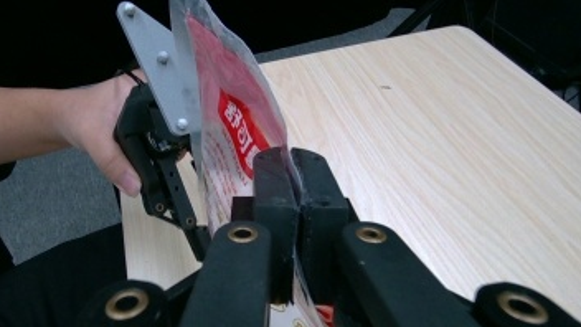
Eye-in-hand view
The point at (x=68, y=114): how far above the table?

Approx. 153 mm

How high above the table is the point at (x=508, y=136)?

Approx. 0 mm

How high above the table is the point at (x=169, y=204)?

Approx. 134 mm

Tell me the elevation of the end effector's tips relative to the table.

Approx. 248 mm

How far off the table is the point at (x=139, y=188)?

Approx. 144 mm

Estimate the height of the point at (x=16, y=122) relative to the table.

Approx. 133 mm

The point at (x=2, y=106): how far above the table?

Approx. 142 mm

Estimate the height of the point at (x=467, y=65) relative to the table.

Approx. 0 mm

